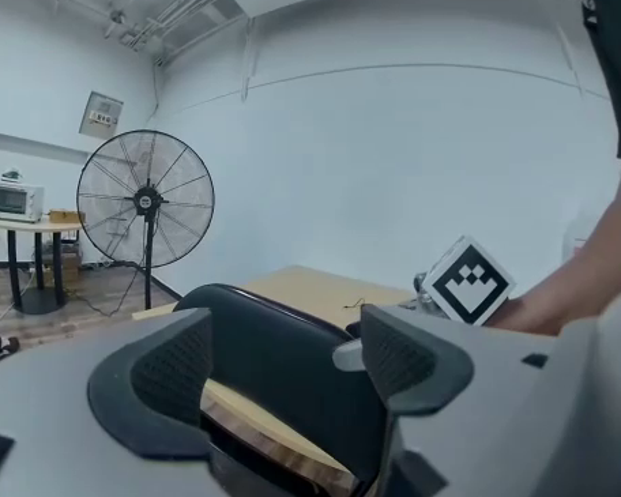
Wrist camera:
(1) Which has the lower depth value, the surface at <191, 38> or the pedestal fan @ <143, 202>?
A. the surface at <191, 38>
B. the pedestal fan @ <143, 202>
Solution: B
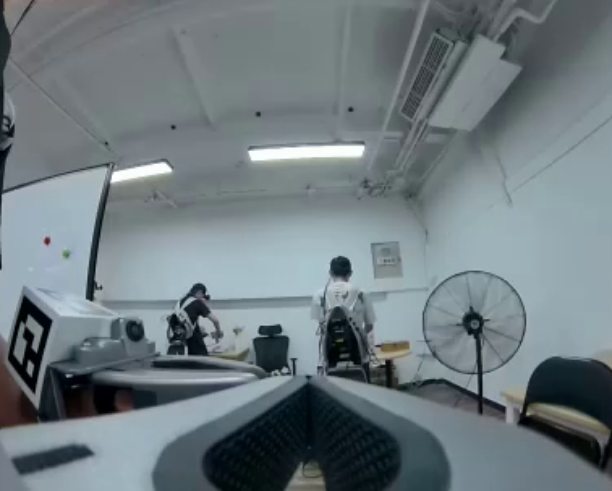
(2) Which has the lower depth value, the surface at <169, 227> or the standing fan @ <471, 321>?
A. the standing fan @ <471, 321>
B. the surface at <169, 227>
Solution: A
